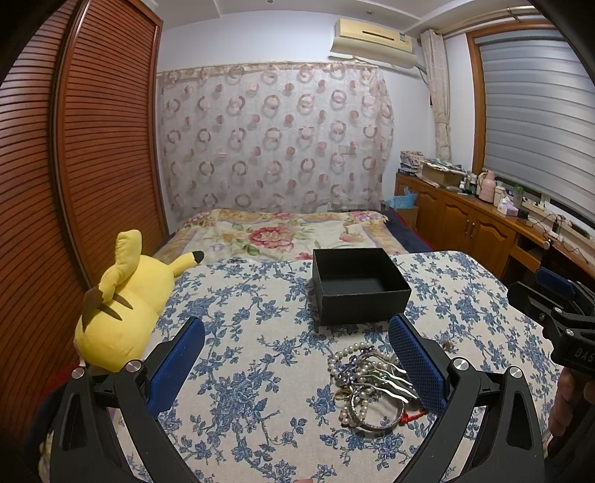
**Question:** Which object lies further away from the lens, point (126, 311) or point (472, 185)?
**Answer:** point (472, 185)

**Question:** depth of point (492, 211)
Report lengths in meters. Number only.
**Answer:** 1.086

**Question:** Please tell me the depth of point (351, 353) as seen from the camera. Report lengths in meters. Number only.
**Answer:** 0.264

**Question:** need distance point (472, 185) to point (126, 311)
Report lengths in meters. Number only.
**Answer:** 2.302

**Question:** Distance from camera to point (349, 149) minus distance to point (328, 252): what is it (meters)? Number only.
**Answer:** 1.638

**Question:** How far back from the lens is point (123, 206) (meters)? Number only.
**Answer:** 0.795

